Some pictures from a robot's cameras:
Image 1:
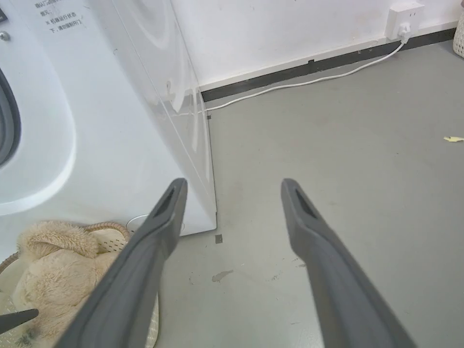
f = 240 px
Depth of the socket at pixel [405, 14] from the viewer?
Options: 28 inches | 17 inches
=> 28 inches
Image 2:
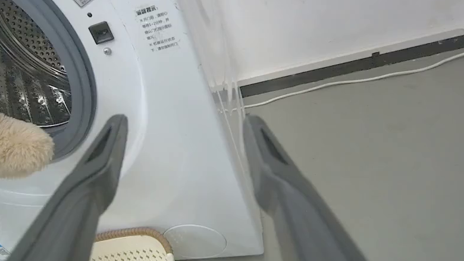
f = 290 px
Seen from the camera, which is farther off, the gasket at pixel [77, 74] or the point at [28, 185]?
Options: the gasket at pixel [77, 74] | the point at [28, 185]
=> the point at [28, 185]
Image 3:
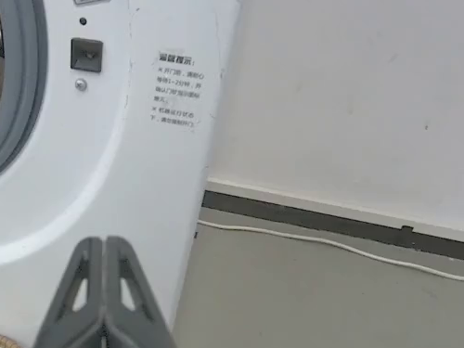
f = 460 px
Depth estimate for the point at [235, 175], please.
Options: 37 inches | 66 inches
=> 37 inches
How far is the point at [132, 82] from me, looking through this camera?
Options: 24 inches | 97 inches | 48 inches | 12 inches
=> 12 inches
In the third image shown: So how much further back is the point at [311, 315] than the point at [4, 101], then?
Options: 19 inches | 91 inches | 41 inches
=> 19 inches
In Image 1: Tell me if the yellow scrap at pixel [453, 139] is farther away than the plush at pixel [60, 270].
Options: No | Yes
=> Yes
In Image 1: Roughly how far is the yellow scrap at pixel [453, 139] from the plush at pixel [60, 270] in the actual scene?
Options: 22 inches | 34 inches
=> 34 inches
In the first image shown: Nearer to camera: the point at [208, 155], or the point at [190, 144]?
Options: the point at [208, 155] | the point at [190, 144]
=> the point at [190, 144]
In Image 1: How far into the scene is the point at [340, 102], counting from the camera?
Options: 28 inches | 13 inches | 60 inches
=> 28 inches
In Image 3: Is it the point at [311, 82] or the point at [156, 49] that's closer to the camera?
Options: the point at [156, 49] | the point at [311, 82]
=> the point at [156, 49]
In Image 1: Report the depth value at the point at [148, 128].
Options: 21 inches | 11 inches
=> 11 inches
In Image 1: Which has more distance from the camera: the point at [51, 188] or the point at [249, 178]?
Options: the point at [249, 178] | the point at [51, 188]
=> the point at [249, 178]
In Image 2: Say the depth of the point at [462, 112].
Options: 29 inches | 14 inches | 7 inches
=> 29 inches
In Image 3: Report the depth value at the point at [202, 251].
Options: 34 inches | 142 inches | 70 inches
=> 34 inches
